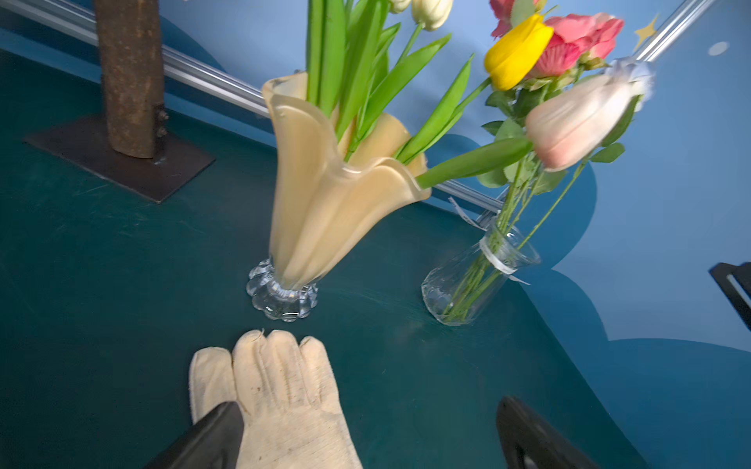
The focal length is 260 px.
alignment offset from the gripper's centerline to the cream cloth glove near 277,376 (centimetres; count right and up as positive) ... [-9, -13]
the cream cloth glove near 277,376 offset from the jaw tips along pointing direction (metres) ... 0.12
